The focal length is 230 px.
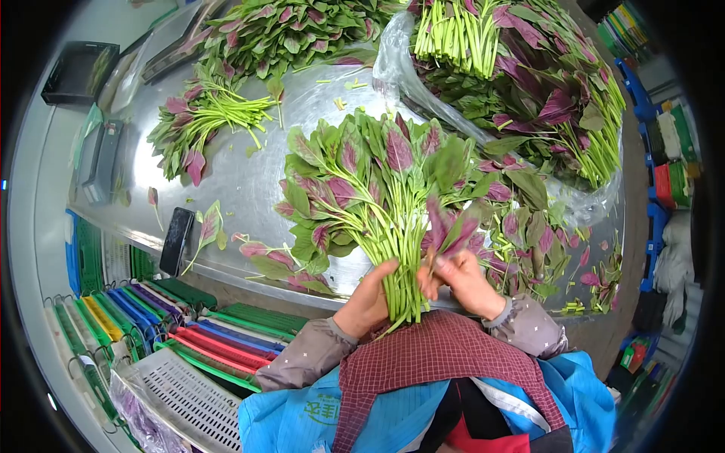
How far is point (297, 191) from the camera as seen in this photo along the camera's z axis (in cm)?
33.9

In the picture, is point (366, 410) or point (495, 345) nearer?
point (366, 410)

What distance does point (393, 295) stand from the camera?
32.6cm

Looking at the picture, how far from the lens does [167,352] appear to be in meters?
0.547

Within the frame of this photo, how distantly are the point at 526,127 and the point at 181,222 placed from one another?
751 millimetres

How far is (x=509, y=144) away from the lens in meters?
0.337

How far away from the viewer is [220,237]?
0.456 m

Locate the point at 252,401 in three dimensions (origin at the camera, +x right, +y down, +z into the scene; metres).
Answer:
(-0.138, 0.229, 0.226)

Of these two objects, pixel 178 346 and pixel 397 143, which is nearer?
pixel 397 143

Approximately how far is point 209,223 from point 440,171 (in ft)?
1.562

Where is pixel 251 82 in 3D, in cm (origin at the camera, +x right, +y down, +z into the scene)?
(-25.9, -37.3, 44.5)

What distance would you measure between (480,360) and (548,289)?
351mm

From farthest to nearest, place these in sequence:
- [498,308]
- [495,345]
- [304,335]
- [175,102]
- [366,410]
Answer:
[175,102] > [304,335] > [498,308] > [495,345] > [366,410]

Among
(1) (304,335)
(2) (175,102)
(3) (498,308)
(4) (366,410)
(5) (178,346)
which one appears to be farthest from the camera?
(5) (178,346)

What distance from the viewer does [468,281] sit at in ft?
0.812

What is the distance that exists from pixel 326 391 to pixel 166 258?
19.57 inches

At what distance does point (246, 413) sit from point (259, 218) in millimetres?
362

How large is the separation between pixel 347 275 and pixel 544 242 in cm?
42.1

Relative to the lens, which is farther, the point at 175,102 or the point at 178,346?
the point at 178,346

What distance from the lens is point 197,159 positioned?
43.5 centimetres

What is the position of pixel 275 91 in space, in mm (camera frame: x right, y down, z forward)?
(-177, -313, 424)

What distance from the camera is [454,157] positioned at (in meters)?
0.307

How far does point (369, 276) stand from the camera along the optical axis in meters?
0.309
